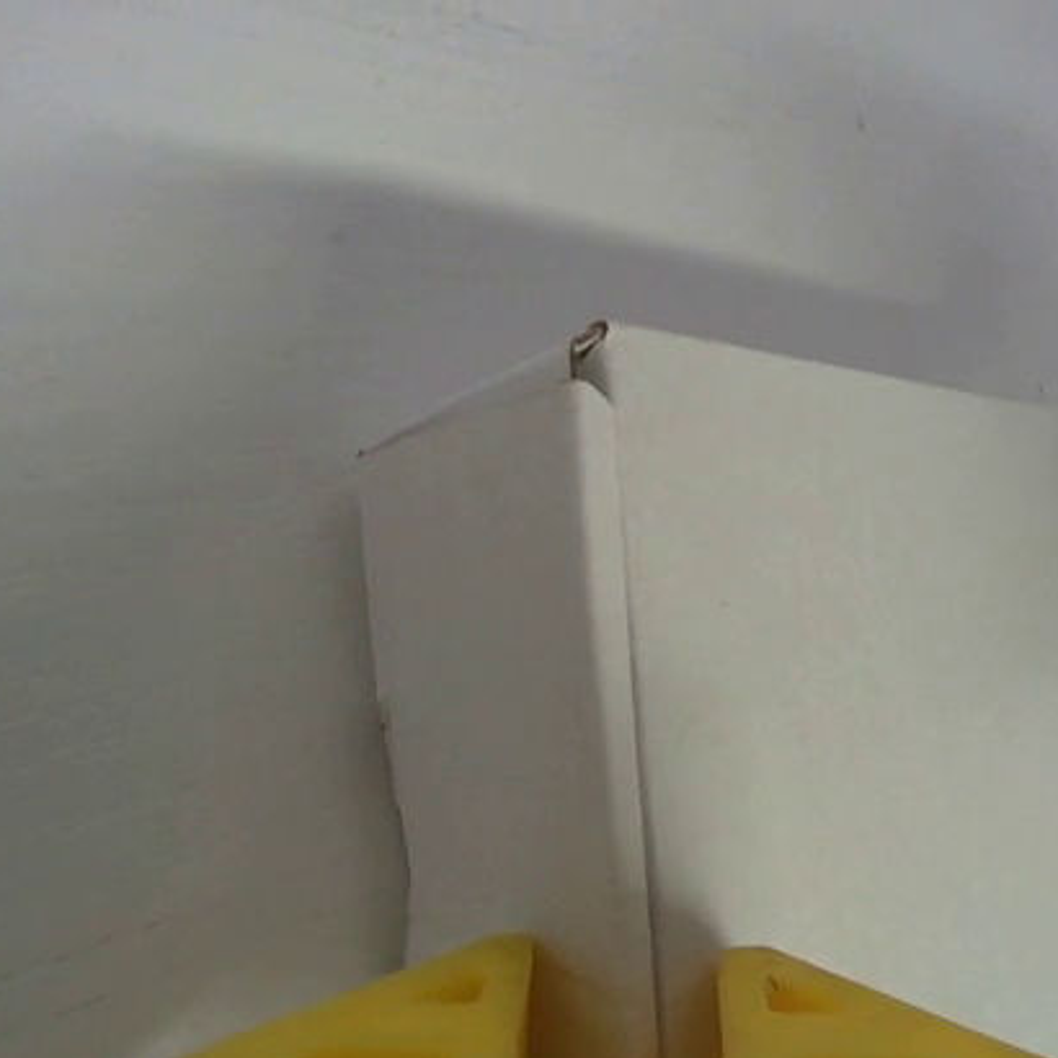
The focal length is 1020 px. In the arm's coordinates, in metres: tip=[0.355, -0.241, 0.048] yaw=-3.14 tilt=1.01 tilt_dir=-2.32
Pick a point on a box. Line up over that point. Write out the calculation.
Box: pixel (778, 651)
Going straight down, the gripper lands at: (639, 994)
Gap right in the image ≈ 0.011 m
Gap up in the image ≈ 0.033 m
Image right, in the arm's axes = (cos(yaw), sin(yaw)) = (cos(-3.14), sin(-3.14)) = (-1.000, -0.002)
Image up, in the arm's axes = (-sin(yaw), cos(yaw)) = (0.002, -1.000)
Move = gap right × image right + gap up × image up = 0.011 × (-1.000, -0.002) + 0.033 × (0.002, -1.000) = (-0.011, -0.033) m
Target = tip + move = (0.355, -0.241) + (-0.011, -0.033) = (0.344, -0.274) m
Distance to move = √((-0.011)² + (-0.033)²) = 0.035 m
Lined up before the move (within 0.02 m)? 0.035 ≥ 0.02, so no
